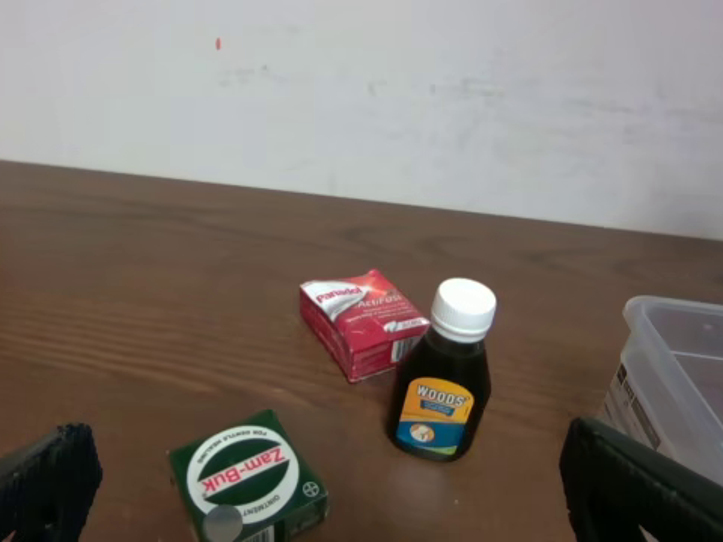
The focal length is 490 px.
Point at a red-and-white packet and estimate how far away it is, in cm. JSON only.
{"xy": [366, 322], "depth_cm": 34.3}
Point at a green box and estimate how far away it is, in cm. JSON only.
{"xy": [243, 473], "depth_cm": 24.6}
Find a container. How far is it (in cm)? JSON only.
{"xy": [701, 398], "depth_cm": 20.6}
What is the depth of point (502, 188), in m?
0.58
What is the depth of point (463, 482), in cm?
27.9
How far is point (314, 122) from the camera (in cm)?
57.0
